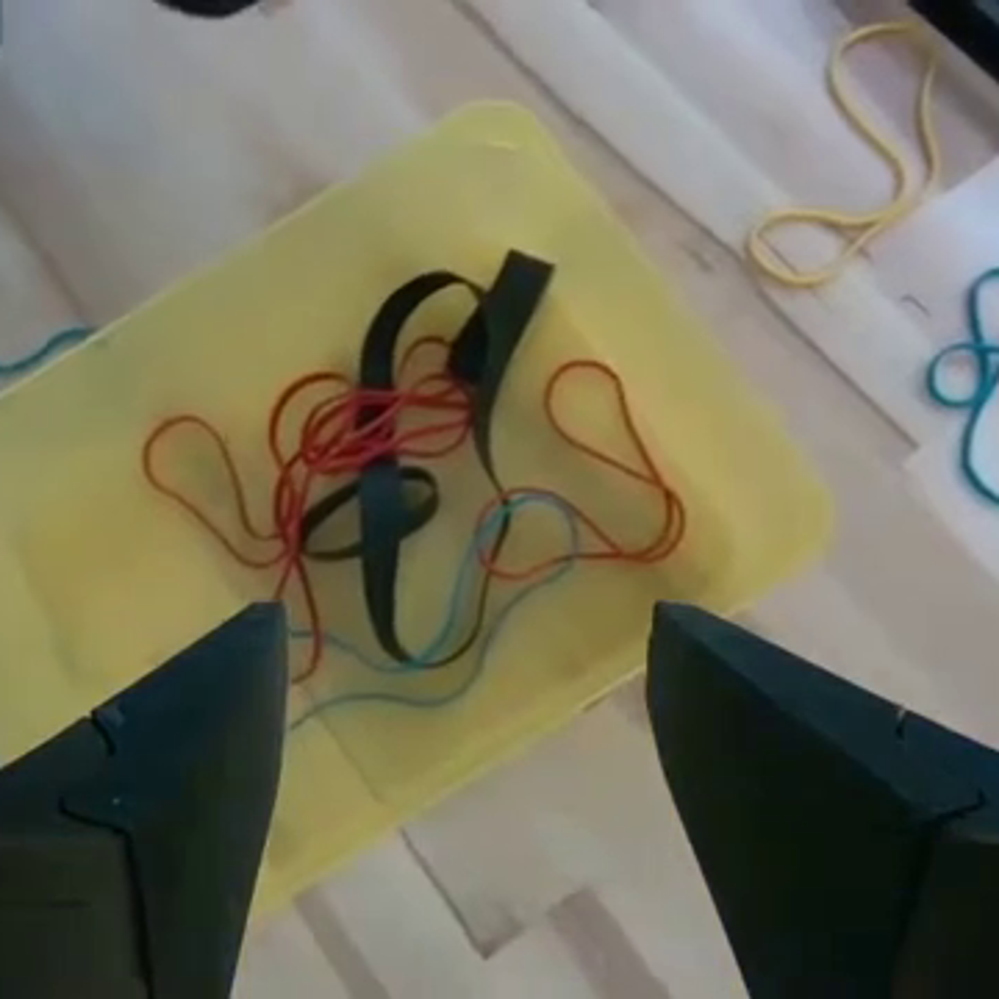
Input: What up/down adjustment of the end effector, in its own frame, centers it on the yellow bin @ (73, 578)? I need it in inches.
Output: down by 3.8 inches
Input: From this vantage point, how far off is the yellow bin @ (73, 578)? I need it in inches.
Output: 13.7 inches
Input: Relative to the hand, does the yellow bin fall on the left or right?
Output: left
